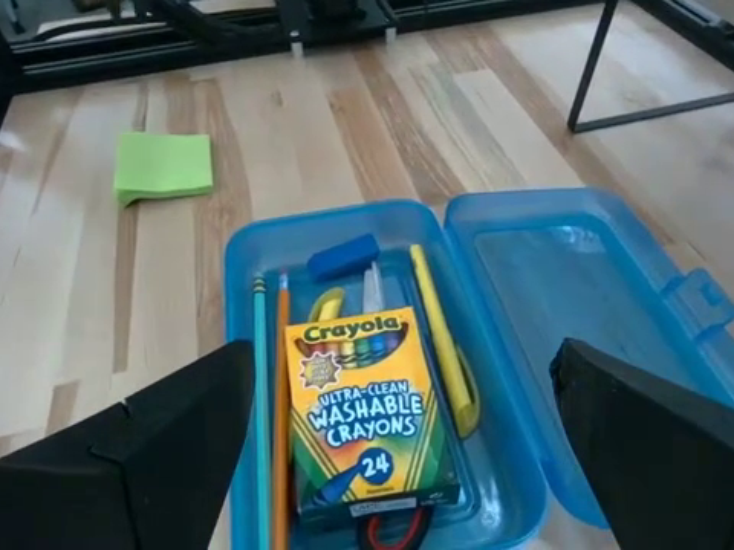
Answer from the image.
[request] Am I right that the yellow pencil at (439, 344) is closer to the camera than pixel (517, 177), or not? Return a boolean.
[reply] True
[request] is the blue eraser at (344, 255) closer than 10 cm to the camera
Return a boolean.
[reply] False
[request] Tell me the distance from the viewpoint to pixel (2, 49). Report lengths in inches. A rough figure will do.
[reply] Roughly 20 in
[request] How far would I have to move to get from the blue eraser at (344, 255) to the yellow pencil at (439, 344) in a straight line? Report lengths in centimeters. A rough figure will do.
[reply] Roughly 9 cm
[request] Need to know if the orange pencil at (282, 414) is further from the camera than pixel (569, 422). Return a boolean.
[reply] True
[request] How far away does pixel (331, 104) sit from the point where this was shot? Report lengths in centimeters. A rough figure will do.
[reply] Roughly 50 cm
